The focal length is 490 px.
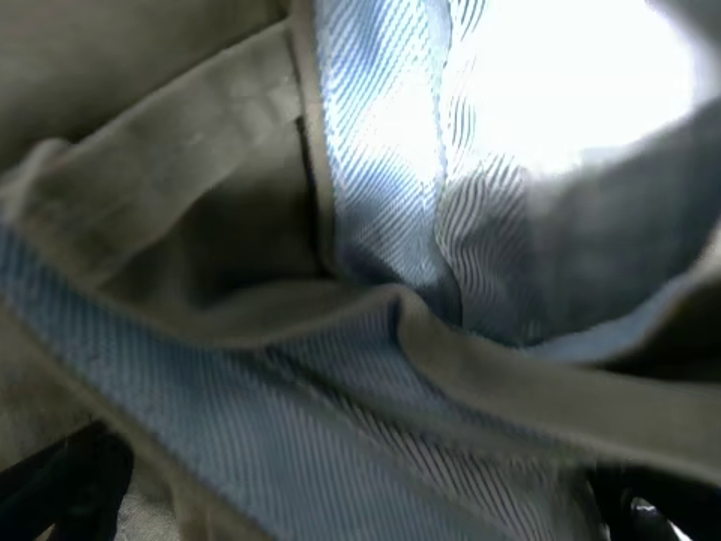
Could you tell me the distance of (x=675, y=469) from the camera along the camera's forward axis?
7.4 cm

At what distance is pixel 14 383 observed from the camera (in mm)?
96

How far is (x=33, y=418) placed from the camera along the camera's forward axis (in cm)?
9.6

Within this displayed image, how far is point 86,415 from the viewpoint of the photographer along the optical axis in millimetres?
98

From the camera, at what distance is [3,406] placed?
0.096m

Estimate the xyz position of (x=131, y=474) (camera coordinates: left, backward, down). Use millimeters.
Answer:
(46, -98, 41)

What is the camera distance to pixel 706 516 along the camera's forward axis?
2.49 inches

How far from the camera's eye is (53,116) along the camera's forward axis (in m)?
0.093

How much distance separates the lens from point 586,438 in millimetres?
86

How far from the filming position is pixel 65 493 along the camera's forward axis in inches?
3.01
